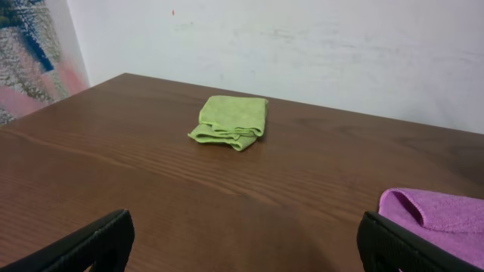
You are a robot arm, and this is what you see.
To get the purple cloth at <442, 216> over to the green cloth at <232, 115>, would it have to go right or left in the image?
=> left
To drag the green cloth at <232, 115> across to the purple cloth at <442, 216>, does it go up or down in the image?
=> down
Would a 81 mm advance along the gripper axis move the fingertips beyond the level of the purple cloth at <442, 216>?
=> no
